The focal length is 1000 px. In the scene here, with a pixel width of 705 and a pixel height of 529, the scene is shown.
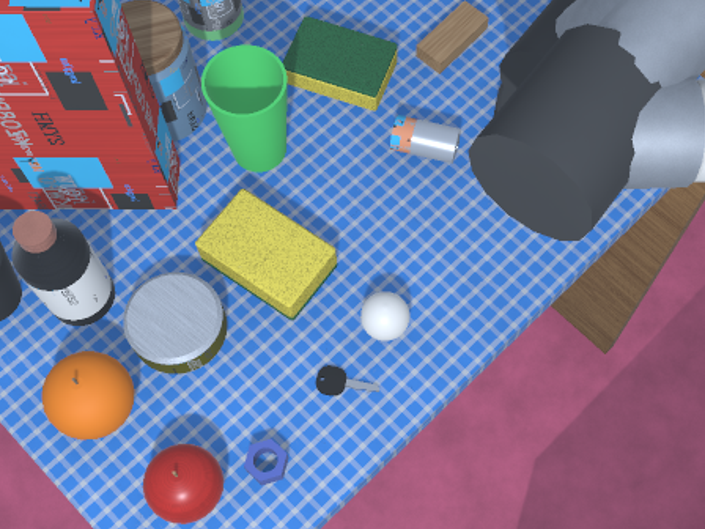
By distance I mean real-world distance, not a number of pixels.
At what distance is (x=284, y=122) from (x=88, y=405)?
29.9 cm

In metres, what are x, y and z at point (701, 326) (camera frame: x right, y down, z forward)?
(0.579, 0.103, 1.627)

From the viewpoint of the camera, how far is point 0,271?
2.755 feet

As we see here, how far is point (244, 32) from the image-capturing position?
3.357 feet

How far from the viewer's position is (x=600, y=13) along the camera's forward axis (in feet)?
2.50

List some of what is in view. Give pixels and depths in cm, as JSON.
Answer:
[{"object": "key", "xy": [339, 381], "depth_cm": 86.5}, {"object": "box", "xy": [0, 73], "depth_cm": 75.0}, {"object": "can", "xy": [175, 323], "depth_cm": 85.8}]

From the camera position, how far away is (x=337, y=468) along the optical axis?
2.746 ft

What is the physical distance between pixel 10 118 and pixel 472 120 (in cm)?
42.1

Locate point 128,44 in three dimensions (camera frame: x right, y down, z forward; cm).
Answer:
(-16.9, -16.5, 77.5)

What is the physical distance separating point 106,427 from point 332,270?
24.0 centimetres

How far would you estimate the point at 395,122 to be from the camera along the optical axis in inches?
36.87

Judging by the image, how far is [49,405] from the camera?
80.9 centimetres

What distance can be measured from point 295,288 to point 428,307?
122mm

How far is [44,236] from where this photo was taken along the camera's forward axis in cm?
78.4

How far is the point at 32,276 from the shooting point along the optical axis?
81.0cm
